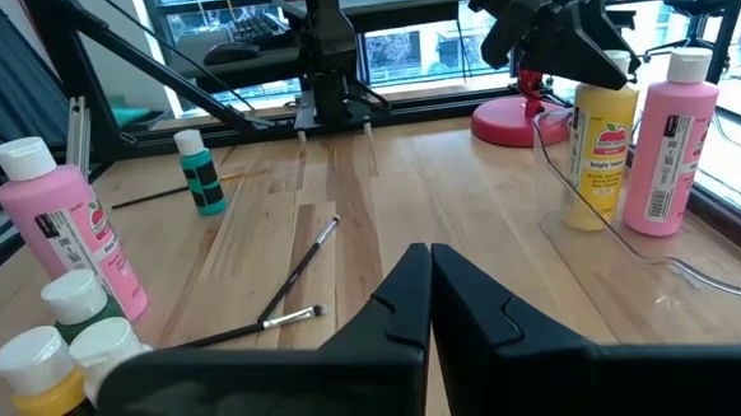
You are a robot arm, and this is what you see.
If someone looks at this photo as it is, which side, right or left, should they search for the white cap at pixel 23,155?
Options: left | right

left

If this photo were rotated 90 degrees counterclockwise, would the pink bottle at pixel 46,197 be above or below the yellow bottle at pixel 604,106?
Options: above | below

below

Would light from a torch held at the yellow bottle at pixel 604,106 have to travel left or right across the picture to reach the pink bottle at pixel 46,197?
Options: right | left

left

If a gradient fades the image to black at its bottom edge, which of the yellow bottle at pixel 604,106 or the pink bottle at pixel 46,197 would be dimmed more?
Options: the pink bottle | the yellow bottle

the pink bottle

